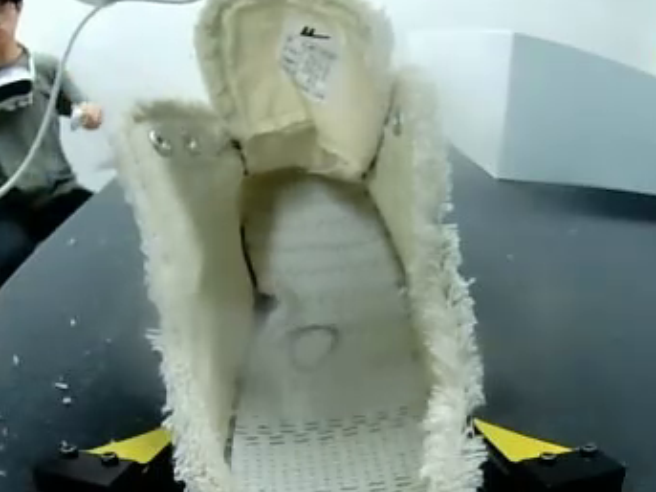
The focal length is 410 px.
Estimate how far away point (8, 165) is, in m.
0.83
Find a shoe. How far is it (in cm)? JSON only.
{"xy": [289, 198], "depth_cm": 18.4}
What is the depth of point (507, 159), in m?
0.34
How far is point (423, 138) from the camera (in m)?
0.11
